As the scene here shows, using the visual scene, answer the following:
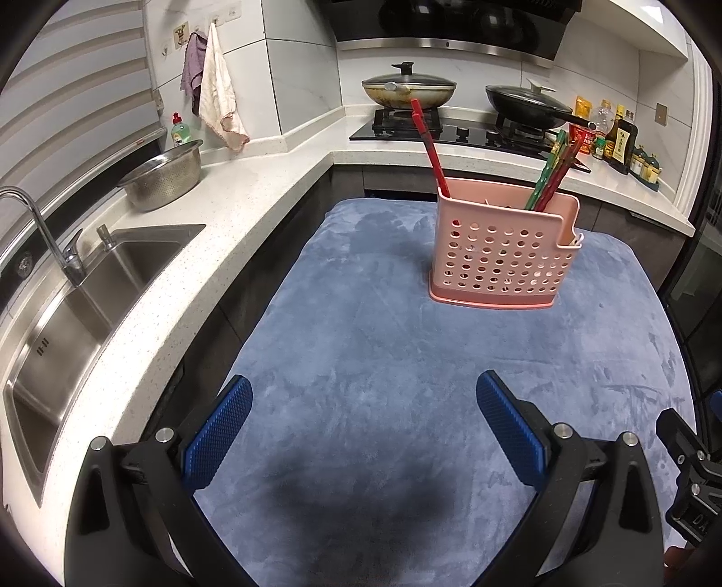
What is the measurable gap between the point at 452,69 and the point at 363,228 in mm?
961

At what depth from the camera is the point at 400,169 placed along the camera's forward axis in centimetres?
67.2

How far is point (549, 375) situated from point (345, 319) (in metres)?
0.261

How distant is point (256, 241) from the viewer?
423mm

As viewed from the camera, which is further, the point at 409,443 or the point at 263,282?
the point at 263,282

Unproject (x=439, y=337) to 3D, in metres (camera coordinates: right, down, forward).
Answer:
(0.091, 0.051, 0.315)

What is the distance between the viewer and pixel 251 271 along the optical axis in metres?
0.440

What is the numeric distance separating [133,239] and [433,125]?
0.947 m

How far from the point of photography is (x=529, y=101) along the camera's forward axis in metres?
0.576

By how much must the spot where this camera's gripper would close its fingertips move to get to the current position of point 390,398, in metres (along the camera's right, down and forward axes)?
(0.029, 0.073, 0.139)

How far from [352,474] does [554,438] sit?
0.210m

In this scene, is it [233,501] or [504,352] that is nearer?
[233,501]

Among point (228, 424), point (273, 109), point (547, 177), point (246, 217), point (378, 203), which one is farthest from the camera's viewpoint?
point (273, 109)

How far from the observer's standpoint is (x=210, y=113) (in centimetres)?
57.0

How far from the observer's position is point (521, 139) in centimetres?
70.5

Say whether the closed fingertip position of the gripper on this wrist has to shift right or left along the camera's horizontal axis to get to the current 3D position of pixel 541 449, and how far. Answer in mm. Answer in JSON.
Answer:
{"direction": "right", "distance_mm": 52}

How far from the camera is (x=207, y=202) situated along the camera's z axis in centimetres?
51.2

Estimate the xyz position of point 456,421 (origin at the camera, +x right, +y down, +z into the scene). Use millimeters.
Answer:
(94, 127, 243)

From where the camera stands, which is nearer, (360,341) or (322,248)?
(360,341)

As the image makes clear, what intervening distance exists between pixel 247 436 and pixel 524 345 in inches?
13.08

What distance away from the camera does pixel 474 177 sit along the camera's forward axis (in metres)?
0.631

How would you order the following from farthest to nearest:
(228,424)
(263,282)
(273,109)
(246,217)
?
(273,109) → (263,282) → (246,217) → (228,424)

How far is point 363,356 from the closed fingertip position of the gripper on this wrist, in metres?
0.180

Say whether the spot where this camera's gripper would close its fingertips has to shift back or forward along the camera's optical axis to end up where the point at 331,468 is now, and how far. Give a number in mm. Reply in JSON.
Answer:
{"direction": "forward", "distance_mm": 92}

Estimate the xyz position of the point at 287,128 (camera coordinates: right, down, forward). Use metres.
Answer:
(-0.215, -0.480, 0.685)

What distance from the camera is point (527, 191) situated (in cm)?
27.5

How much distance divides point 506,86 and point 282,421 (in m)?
1.114
